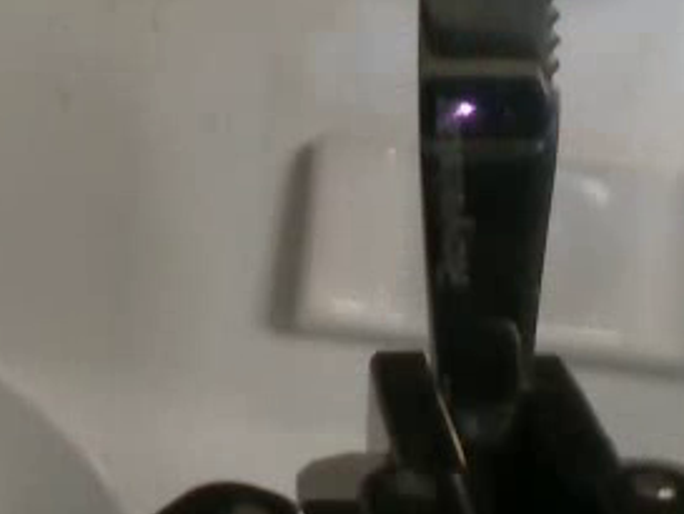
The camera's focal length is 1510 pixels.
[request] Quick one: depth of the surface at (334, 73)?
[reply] approximately 0.340 m
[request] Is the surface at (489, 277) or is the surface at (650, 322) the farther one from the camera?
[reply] the surface at (650, 322)
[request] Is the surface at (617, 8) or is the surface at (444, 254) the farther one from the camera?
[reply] the surface at (617, 8)
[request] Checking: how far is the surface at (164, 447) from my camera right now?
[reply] approximately 0.330 m
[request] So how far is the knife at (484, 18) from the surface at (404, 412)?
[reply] approximately 0.043 m
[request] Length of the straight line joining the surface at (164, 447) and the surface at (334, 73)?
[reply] approximately 0.091 m
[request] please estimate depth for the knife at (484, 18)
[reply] approximately 0.161 m
